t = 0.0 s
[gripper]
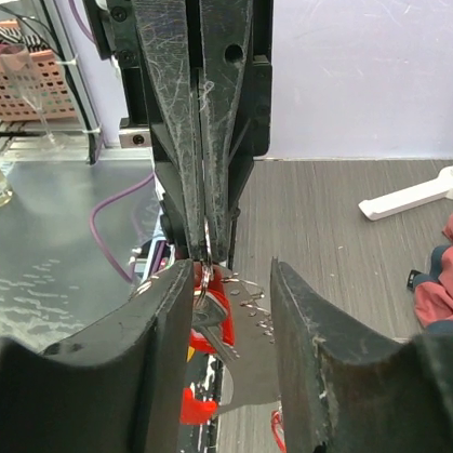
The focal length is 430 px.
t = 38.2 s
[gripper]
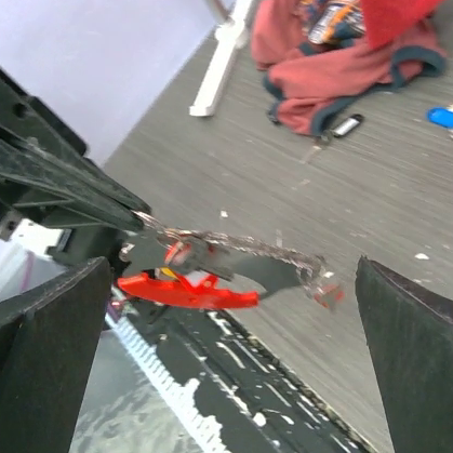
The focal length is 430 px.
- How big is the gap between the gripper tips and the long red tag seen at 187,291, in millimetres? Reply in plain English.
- 125 millimeters in a straight line.
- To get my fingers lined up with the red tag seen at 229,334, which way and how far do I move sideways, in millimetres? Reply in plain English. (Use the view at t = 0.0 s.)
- 1 millimeter left or so.
